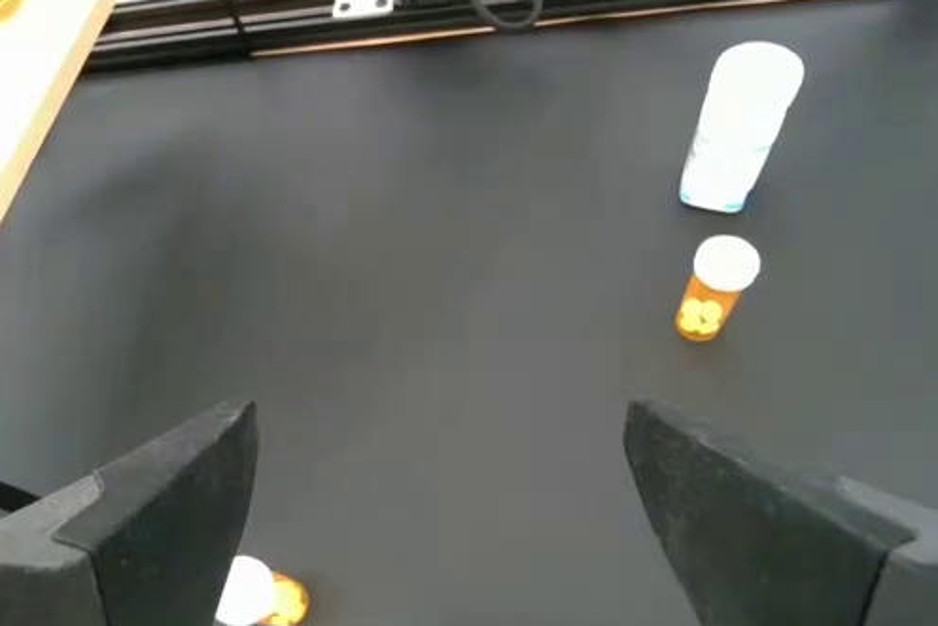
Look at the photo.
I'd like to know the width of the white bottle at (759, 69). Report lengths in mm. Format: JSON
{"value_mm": 39}

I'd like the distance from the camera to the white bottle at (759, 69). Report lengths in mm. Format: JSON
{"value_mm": 304}

